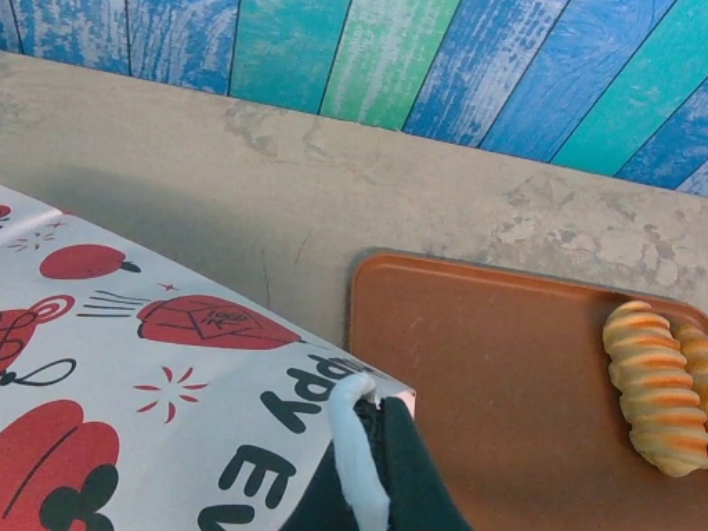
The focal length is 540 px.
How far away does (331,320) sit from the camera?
1.419ft

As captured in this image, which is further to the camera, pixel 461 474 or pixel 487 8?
pixel 487 8

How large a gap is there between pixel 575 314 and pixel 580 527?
184mm

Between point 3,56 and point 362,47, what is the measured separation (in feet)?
1.06

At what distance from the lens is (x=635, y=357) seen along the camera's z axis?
0.45 metres

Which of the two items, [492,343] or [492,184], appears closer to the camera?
[492,343]

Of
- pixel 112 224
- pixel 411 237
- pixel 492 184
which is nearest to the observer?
pixel 112 224

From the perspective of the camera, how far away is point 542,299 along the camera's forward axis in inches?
19.57

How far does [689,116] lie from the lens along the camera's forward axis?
1.904 ft

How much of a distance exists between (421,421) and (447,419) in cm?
2.2

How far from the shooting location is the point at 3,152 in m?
0.43

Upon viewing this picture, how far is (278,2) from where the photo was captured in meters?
0.47

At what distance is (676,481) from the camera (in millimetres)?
436

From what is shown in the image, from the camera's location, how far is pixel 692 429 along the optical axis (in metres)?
0.42

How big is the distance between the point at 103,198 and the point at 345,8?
26.5 centimetres

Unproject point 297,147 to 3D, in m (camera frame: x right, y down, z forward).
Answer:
(-0.054, -0.114, 0.517)

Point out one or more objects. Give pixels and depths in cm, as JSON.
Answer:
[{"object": "paper bag", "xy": [108, 461], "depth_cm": 14.3}]

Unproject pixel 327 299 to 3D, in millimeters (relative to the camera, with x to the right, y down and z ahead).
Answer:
(-21, 27, 441)
